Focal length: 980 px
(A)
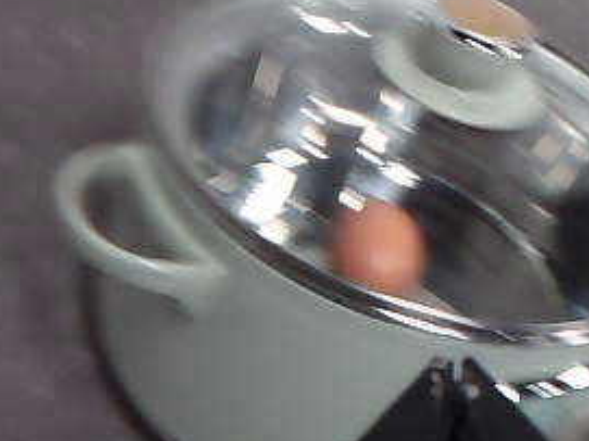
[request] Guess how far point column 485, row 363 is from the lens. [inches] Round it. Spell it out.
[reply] thirteen inches
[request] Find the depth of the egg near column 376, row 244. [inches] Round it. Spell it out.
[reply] seventeen inches
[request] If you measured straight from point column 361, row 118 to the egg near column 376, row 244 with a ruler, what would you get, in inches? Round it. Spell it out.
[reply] three inches
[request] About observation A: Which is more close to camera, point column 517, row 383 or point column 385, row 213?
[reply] point column 517, row 383
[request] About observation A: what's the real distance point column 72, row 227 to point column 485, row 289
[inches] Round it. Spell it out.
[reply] nine inches
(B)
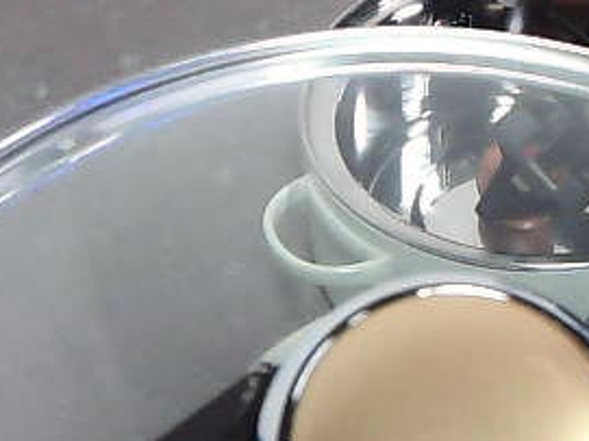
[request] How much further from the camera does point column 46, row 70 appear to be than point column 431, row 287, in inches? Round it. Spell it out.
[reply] twenty-six inches
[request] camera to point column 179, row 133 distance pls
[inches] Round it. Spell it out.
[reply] eight inches
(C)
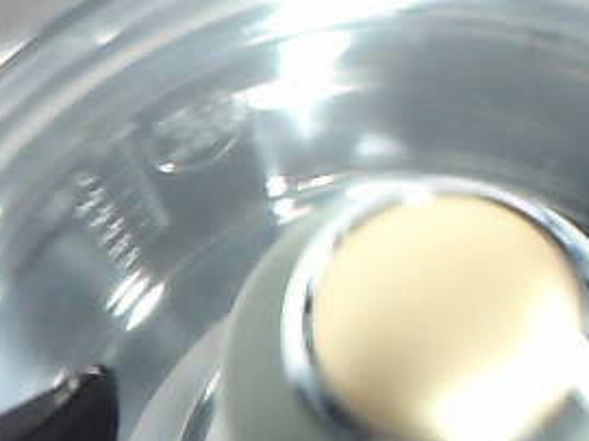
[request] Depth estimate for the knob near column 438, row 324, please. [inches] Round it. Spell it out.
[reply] six inches
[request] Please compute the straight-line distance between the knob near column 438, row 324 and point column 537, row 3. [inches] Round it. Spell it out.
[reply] five inches
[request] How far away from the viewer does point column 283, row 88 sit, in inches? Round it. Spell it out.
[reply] ten inches
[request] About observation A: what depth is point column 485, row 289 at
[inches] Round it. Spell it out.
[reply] twenty inches
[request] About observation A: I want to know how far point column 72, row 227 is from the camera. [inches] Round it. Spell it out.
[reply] fourteen inches
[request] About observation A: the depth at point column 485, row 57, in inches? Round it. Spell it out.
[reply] fourteen inches
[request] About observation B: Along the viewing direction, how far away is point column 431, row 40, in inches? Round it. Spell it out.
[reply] eight inches
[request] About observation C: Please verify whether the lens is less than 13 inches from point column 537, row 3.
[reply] yes
